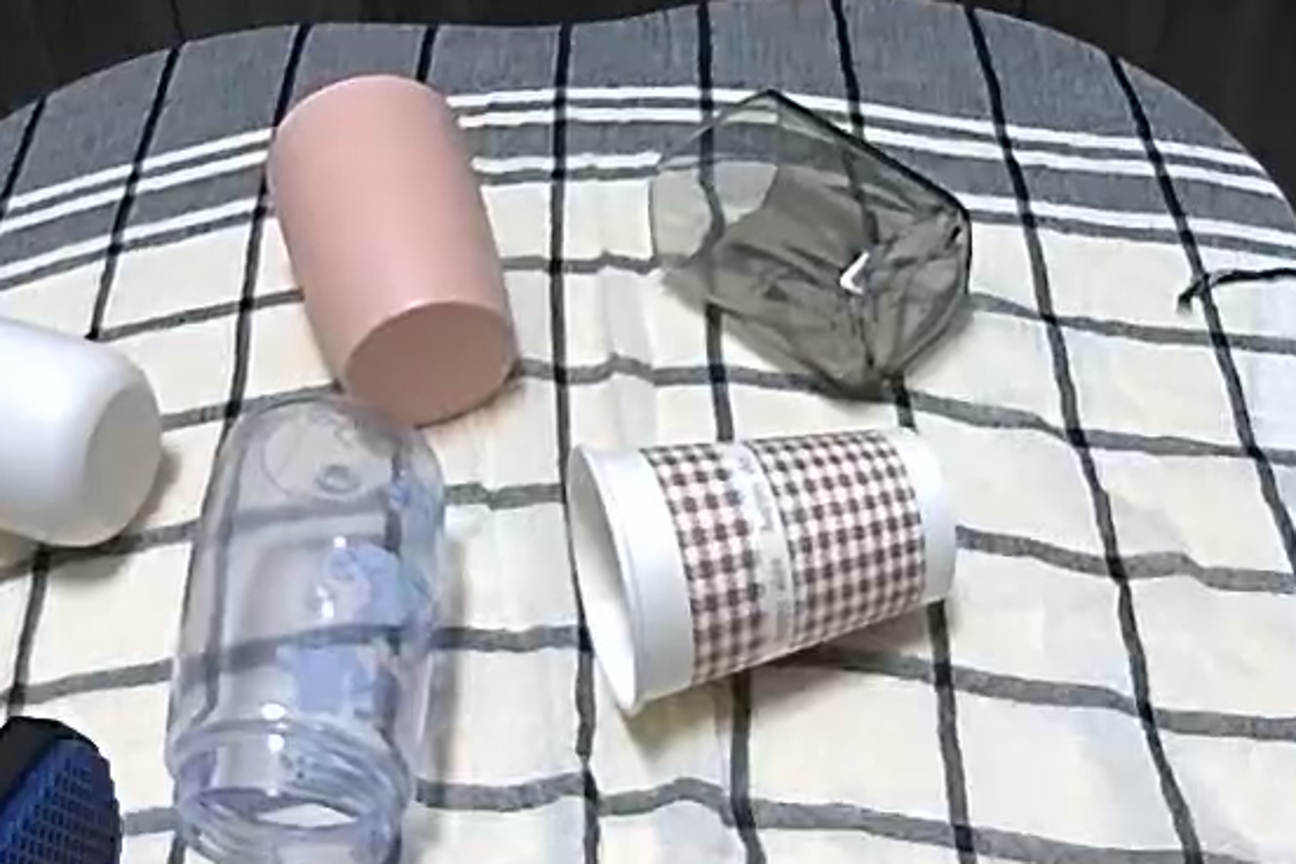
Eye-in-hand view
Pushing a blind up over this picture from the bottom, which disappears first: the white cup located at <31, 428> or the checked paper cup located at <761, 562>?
The checked paper cup
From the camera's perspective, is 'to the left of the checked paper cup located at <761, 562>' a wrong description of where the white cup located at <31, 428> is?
No
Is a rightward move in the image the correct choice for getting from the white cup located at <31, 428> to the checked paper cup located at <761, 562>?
Yes
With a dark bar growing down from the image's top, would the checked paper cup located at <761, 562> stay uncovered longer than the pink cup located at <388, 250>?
Yes
